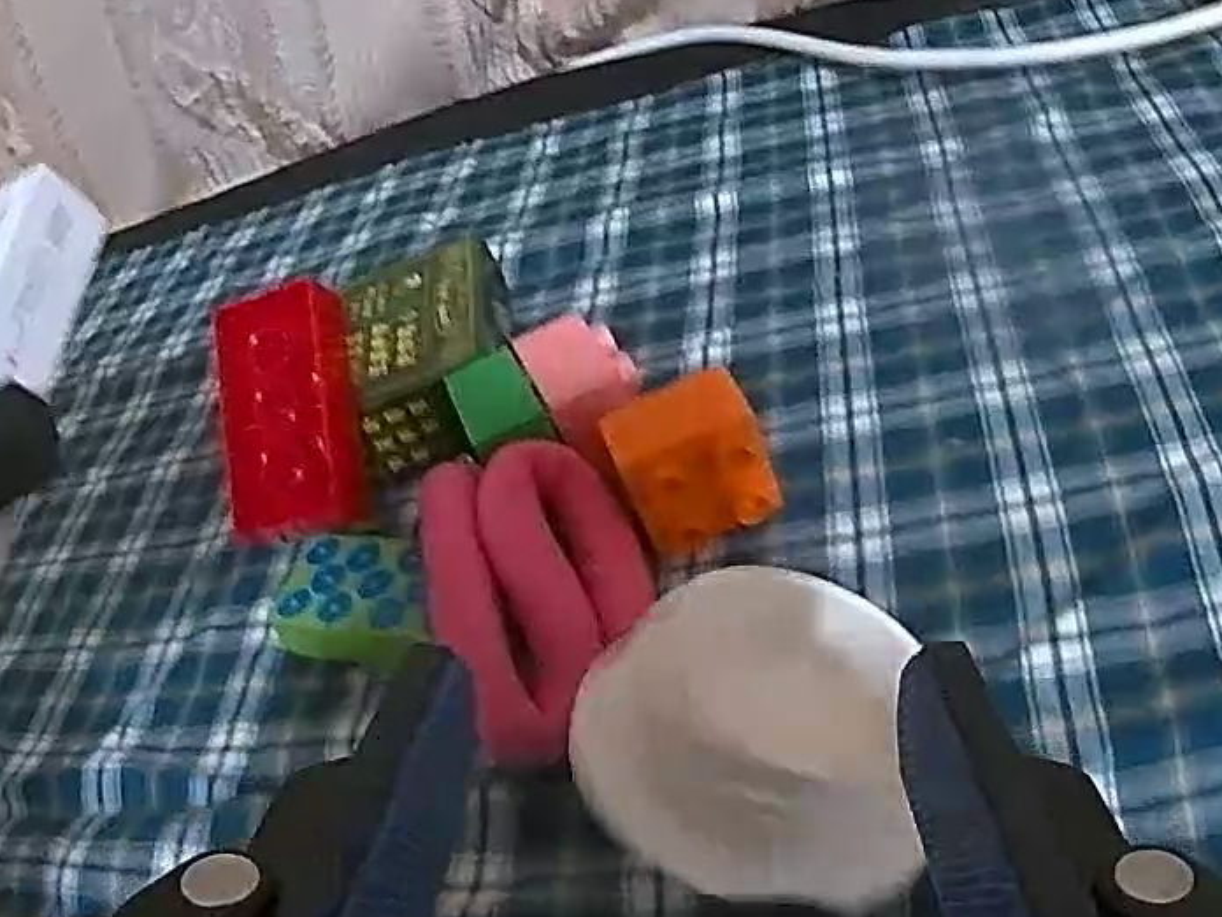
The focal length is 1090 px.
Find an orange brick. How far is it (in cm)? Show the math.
Position in the image: (683, 448)
Edge pixels: (660, 389), (725, 533)
Size in the image = √((725 − 660)² + (533 − 389)²) = 158 px
Actual size ≈ 3.6 cm
Depth = focal length × actual size / size in the image = 1090 × 3.6 / 158 = 24.8 cm
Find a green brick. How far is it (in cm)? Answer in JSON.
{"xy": [352, 598], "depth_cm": 24.8}
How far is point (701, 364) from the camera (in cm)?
30.1
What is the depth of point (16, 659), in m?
0.290
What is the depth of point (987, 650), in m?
0.204
